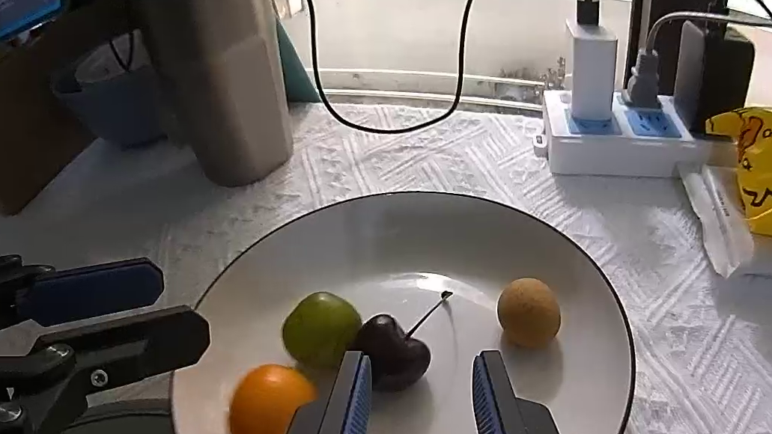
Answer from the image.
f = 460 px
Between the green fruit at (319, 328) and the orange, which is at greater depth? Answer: green fruit
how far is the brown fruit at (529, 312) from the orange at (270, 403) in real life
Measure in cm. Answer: 10.2
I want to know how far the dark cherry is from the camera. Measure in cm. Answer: 16.3
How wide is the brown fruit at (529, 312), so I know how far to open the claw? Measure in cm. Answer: 2.6
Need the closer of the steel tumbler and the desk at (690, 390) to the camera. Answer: desk
